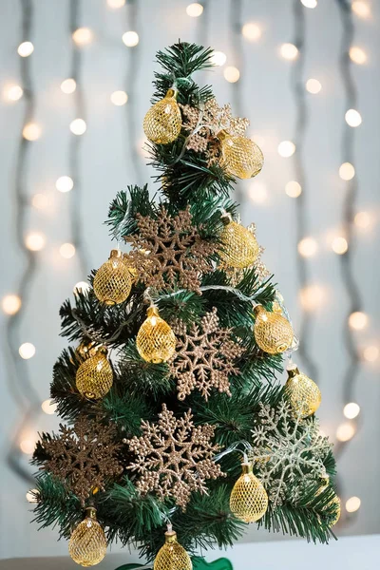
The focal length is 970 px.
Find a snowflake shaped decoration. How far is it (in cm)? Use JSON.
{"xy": [174, 457], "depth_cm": 88.8}
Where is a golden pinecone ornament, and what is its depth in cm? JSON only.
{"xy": [248, 497], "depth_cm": 87.0}
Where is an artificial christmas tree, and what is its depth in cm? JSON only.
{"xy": [181, 362], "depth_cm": 89.7}
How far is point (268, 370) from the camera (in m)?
0.956
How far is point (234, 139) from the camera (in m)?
0.940
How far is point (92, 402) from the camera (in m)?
0.964
